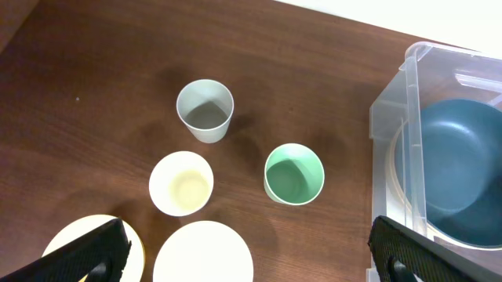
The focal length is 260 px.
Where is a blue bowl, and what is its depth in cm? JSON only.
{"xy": [460, 121], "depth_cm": 41.1}
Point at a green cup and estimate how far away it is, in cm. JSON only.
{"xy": [293, 164], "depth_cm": 38.6}
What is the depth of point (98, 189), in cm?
37.8
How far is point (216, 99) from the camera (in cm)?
38.6
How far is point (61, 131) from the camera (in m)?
0.41
